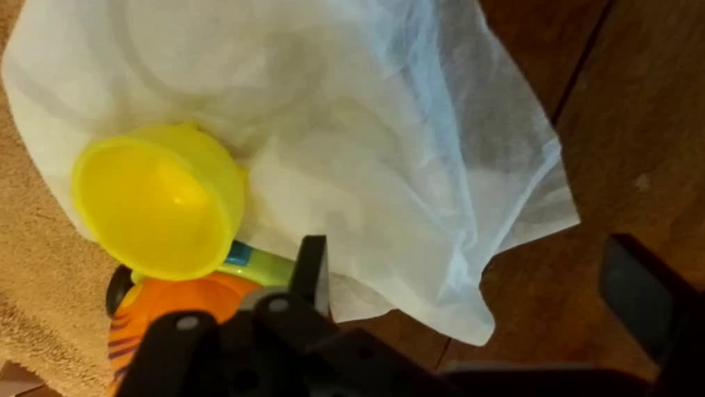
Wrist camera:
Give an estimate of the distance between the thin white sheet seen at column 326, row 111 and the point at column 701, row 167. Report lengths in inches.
5.5 inches
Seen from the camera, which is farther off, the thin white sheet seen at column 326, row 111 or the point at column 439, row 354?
the point at column 439, row 354
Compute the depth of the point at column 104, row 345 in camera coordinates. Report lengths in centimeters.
29.7 centimeters
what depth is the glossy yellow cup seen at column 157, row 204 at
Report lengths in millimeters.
199 millimeters
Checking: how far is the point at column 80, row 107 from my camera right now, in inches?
7.5 inches
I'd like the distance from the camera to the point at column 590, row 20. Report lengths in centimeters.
15.7 centimeters
